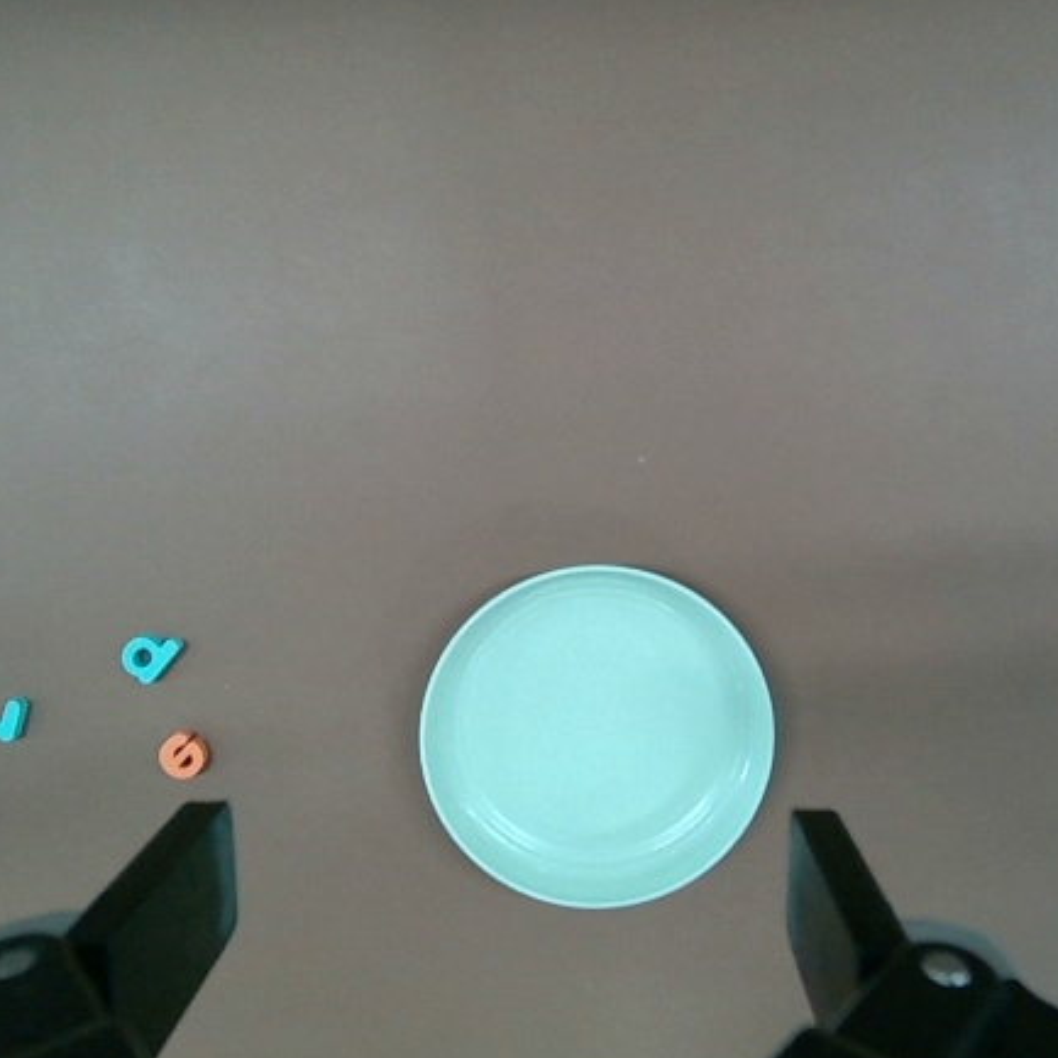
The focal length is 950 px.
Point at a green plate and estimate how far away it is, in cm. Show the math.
Position in the image: (594, 724)
Endpoints: (421, 737), (773, 737)
Size in the image = 773 - 421 = 352 px
True size ≈ 19.9 cm
Distance from the camera = focal length · true size / size in the image = 950 · 19.9 / 352 = 53.7 cm
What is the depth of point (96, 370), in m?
0.529
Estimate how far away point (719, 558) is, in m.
0.540
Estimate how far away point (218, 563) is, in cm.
54.1
